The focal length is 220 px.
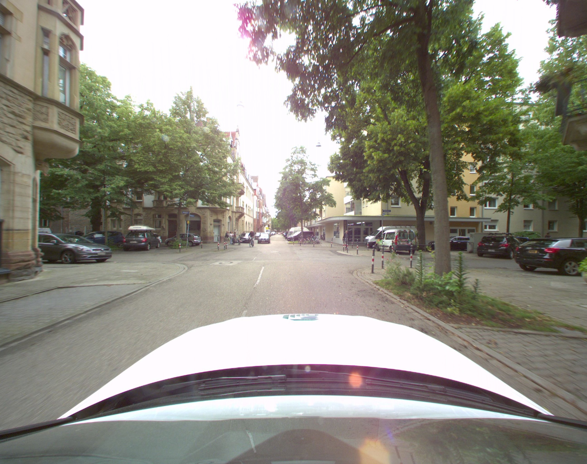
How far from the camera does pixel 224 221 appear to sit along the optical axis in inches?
1169

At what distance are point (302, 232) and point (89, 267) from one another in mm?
25069

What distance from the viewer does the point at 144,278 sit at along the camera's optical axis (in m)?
7.27

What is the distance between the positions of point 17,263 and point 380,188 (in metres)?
16.9

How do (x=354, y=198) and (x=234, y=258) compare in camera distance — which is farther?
(x=354, y=198)

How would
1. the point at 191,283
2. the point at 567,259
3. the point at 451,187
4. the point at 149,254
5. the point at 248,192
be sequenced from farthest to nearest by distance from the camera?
the point at 248,192 > the point at 451,187 > the point at 149,254 > the point at 567,259 > the point at 191,283

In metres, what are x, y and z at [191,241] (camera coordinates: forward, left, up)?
(24.47, 11.84, -1.18)

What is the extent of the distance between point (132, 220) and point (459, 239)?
38961 millimetres

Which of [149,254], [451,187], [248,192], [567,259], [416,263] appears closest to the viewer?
[416,263]

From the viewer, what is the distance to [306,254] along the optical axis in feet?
47.6

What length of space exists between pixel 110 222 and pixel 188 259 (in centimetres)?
2549

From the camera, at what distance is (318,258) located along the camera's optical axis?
12548 mm

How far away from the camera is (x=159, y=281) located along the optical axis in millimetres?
6954

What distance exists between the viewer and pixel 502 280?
6719 millimetres

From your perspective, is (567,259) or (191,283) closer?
(191,283)

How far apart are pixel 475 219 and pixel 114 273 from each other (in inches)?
1285

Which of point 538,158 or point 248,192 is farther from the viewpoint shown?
point 248,192

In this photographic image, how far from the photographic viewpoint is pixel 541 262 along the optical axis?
8.77m

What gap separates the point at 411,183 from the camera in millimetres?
26462

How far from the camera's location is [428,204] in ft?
71.7

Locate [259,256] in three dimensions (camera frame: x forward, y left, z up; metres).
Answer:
(13.44, 2.31, -1.54)

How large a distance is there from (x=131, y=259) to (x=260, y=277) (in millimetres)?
9580

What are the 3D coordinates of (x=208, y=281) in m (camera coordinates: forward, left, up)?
(6.79, 2.75, -1.55)
